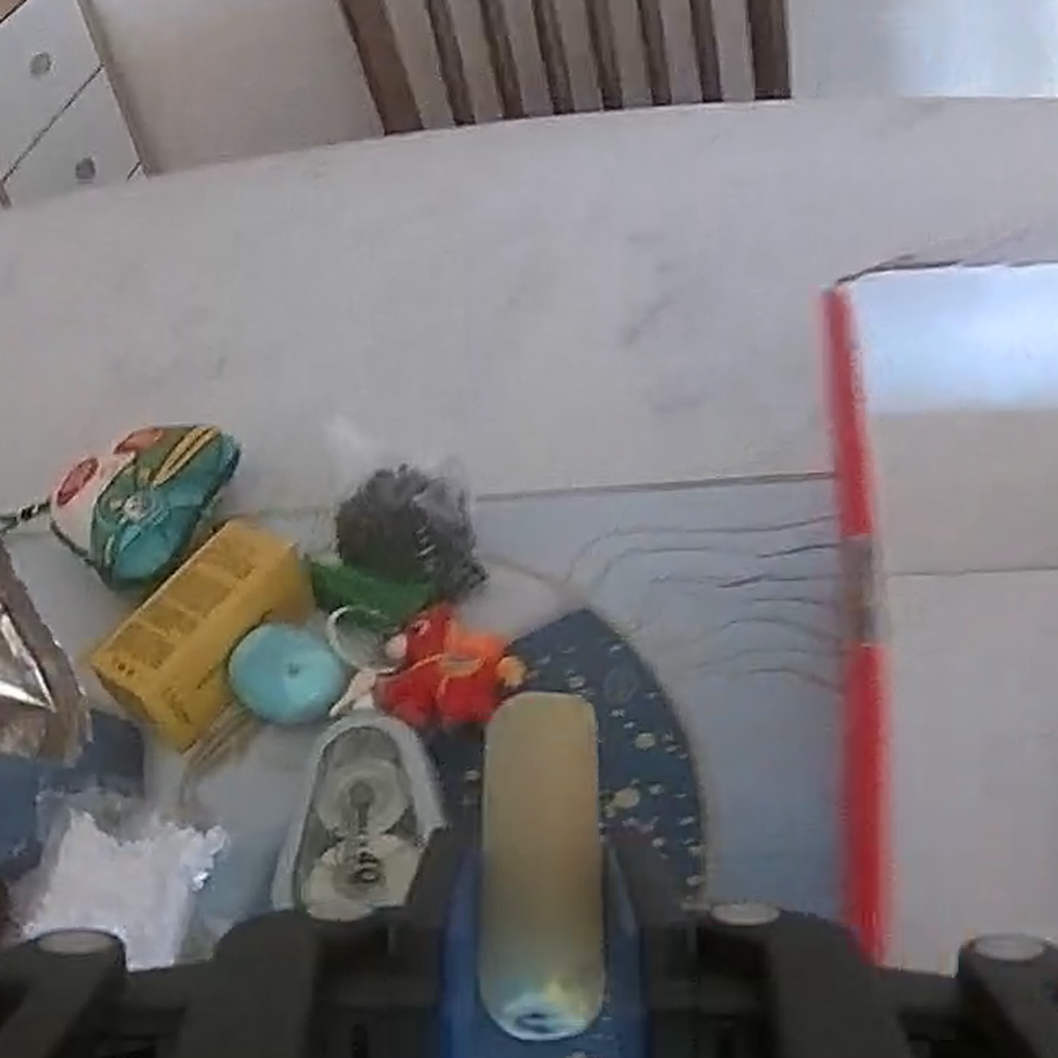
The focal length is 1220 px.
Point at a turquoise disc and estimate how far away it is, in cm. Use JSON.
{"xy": [288, 676], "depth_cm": 36.1}
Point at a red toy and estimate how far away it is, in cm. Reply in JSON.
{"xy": [455, 672], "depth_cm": 35.4}
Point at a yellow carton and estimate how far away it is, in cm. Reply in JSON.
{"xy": [201, 632], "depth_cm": 36.7}
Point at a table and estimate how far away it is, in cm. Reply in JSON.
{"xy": [574, 247], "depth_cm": 52.9}
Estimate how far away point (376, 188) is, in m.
0.604
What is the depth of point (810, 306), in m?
0.469
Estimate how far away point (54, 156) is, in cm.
115.3
